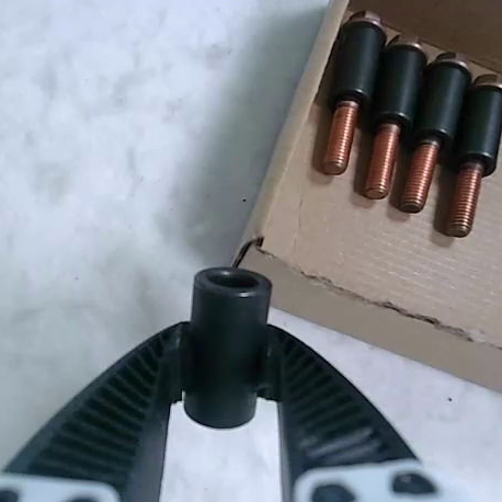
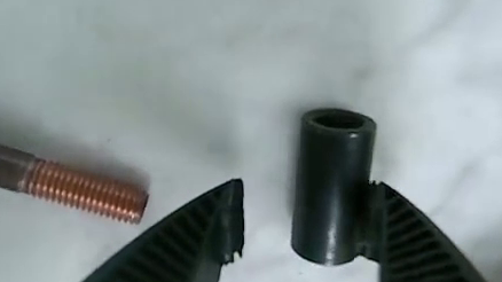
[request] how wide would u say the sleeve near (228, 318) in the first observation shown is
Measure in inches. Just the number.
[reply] 0.8
